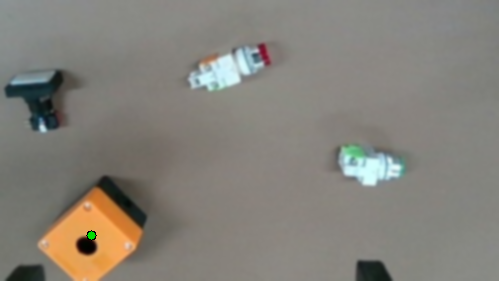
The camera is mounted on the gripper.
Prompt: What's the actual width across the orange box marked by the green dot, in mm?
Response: 97

